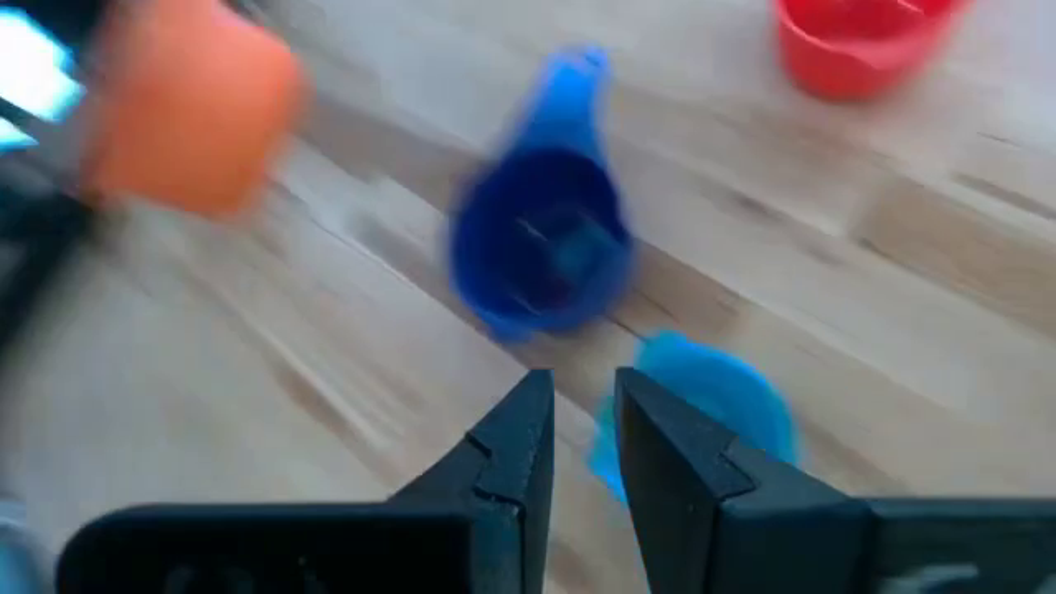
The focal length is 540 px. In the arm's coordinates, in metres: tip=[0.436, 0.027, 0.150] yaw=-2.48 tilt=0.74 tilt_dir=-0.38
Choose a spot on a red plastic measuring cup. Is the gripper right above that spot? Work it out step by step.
Red plastic measuring cup: at (848, 66)
Spot straight below the gripper: (703, 419)
Offset right in the image ≈ 0.074 m
Offset up in the image ≈ 0.141 m
Image right, in the arm's axes = (cos(yaw), sin(yaw)) = (cos(-2.48), sin(-2.48)) = (-0.789, -0.614)
Image up, in the arm's axes = (-sin(yaw), cos(yaw)) = (0.614, -0.789)
Move = offset right × image right + offset up × image up = 0.074 × (-0.789, -0.614) + 0.141 × (0.614, -0.789) = (0.028, -0.157) m
New position = tip + move = (0.436, 0.027) + (0.028, -0.157) = (0.464, -0.130) m
Length of the move = √(0.028² + (-0.157)²) = 0.159 m
Lined up (within 0.02 m)? 0.159 ≥ 0.02, so no
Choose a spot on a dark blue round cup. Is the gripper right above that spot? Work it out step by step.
Dark blue round cup: at (540, 236)
Spot straight below the gripper: (703, 419)
Offset right in the image ≈ -0.074 m
Offset up in the image ≈ 0.095 m
Image right, in the arm's axes = (cos(yaw), sin(yaw)) = (cos(-2.48), sin(-2.48)) = (-0.789, -0.614)
Image up, in the arm's axes = (-sin(yaw), cos(yaw)) = (0.614, -0.789)
Move = offset right × image right + offset up × image up = -0.074 × (-0.789, -0.614) + 0.095 × (0.614, -0.789) = (0.117, -0.030) m
New position = tip + move = (0.436, 0.027) + (0.117, -0.030) = (0.553, -0.003) m
Length of the move = √(0.117² + (-0.030)²) = 0.121 m
Lined up (within 0.02 m)? 0.121 ≥ 0.02, so no
